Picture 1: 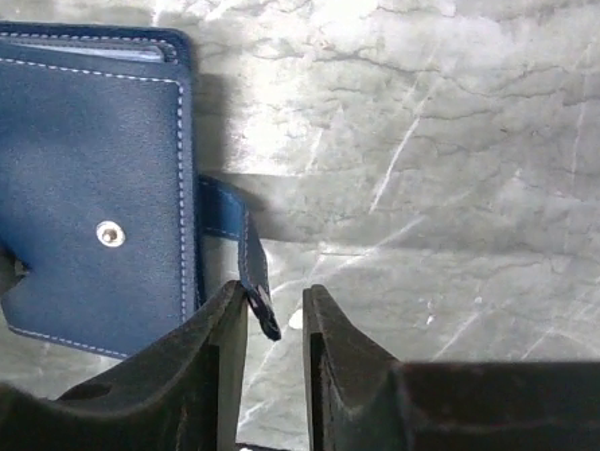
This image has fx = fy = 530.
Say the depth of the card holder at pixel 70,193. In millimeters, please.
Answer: 153 millimeters
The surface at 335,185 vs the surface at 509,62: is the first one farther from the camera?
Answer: Yes
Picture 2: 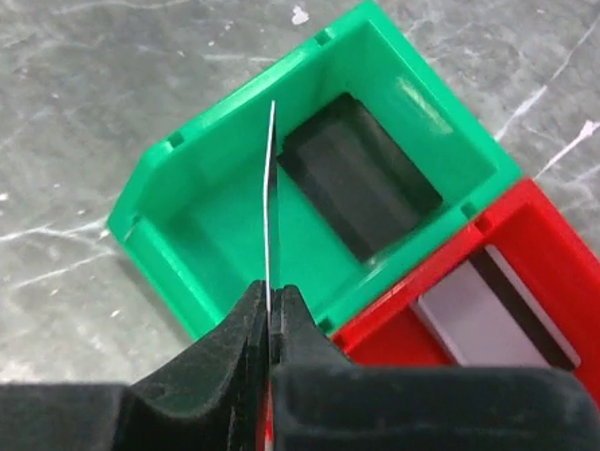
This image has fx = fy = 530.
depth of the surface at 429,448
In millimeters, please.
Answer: 39 millimeters
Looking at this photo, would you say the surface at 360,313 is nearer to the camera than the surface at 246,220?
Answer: Yes
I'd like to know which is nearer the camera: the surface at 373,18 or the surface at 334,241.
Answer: The surface at 373,18
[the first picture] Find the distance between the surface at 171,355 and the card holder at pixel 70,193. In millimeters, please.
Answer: 84 millimeters
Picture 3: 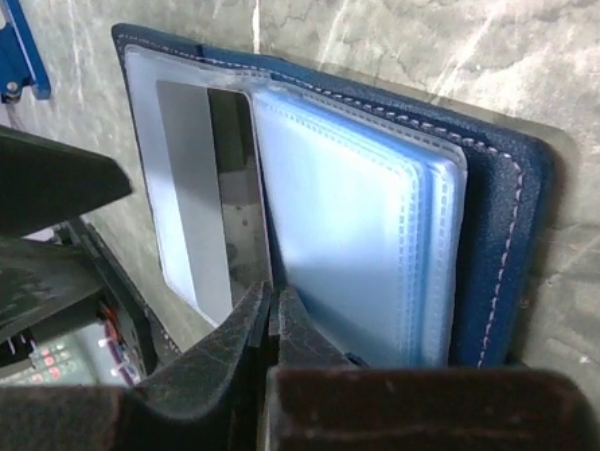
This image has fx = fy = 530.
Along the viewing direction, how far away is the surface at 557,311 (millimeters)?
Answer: 88 millimeters
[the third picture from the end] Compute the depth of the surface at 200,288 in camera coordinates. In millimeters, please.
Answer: 172 millimeters
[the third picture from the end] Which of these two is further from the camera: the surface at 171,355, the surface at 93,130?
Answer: The surface at 93,130
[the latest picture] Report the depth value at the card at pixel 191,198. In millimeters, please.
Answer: 179 millimeters
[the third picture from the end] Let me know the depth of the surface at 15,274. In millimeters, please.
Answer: 170 millimeters
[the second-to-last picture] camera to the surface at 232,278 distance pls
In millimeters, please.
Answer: 318 millimeters
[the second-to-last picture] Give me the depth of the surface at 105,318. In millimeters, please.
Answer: 309 millimeters
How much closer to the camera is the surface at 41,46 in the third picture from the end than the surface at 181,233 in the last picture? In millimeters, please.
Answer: 57 millimeters
